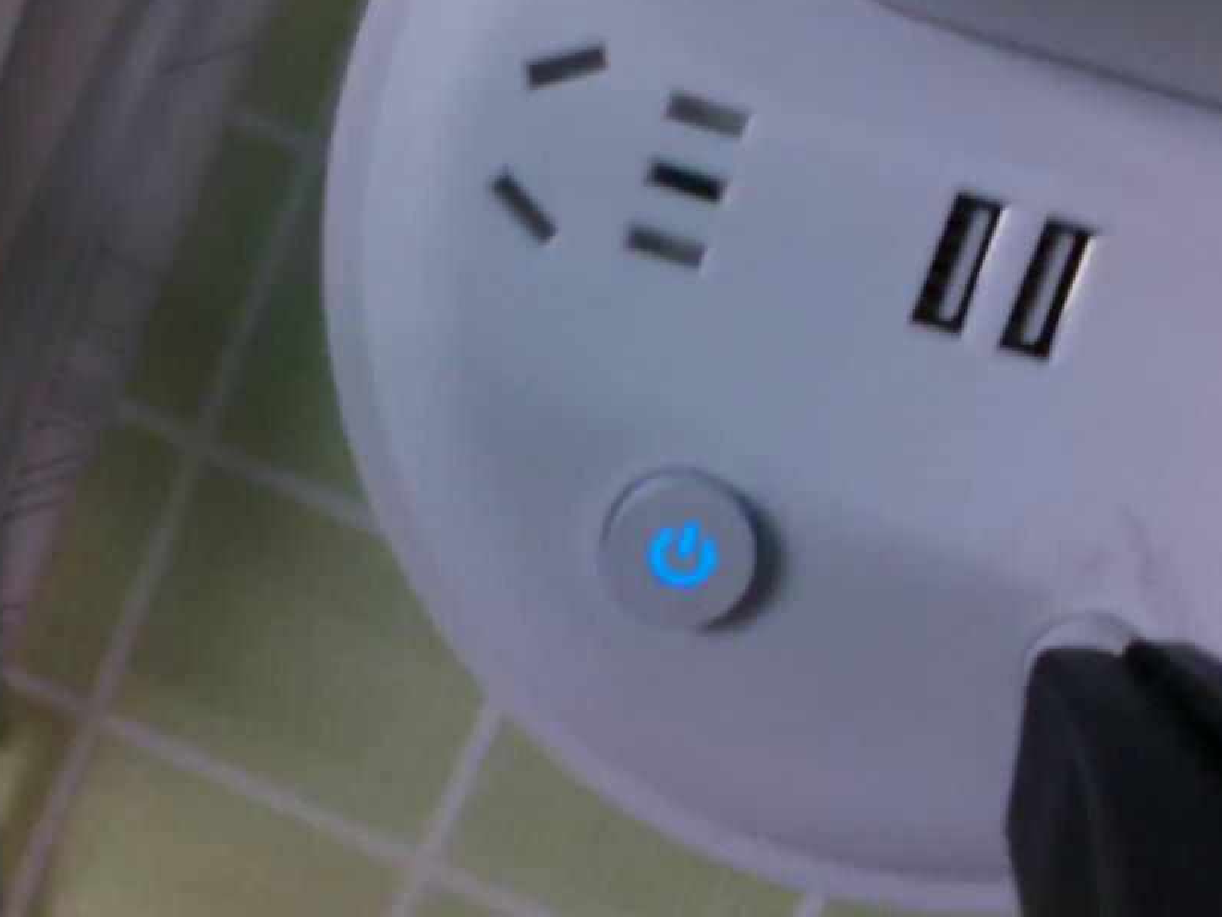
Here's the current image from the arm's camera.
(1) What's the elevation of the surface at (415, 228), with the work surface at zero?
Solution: 1.2 in
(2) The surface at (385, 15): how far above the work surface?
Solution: 1.1 in
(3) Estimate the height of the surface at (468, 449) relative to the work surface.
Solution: 1.2 in
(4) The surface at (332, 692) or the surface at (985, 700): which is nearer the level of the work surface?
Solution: The surface at (332, 692)
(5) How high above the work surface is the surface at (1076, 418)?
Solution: 1.3 in
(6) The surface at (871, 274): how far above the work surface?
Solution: 1.2 in
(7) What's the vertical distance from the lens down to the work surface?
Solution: 6.4 in
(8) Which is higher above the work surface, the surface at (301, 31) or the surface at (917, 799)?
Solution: The surface at (917, 799)
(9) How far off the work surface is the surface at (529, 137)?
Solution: 1.2 in
